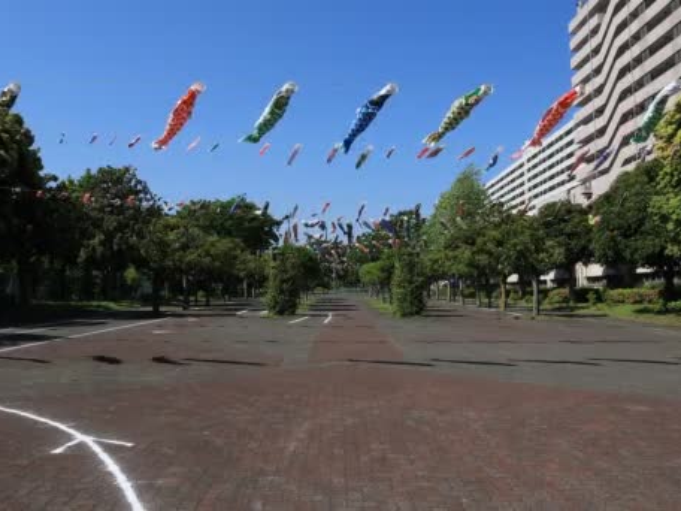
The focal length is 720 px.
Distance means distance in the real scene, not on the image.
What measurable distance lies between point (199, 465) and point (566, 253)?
175ft

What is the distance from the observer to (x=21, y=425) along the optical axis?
29.8 ft

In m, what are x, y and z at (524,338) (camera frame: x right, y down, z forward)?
(6.32, 2.84, 24.89)

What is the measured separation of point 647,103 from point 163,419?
222 ft

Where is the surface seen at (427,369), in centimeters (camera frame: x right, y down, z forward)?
(185, 242, 1535)

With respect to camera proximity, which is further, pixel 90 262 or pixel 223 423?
pixel 90 262

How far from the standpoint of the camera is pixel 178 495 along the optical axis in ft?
19.4

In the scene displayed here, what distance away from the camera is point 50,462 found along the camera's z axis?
704 cm

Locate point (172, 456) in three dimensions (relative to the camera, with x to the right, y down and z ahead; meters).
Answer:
(-1.70, 2.03, 7.31)

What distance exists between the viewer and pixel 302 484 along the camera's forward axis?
6.23 meters

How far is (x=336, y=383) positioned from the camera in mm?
13172

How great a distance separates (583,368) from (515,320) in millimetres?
23322

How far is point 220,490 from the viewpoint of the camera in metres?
6.02

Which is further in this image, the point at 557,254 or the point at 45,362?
the point at 557,254

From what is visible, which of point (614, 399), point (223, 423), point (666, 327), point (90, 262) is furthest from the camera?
point (90, 262)

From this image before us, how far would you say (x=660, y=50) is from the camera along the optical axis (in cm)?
6675

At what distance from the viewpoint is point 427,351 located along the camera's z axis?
64.1ft

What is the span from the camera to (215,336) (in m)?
24.8

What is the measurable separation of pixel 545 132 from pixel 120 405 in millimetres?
15052

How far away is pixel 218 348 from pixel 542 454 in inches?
550

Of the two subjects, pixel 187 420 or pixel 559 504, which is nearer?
pixel 559 504

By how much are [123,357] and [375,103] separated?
865 centimetres

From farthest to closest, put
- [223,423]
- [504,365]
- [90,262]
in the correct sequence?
1. [90,262]
2. [504,365]
3. [223,423]
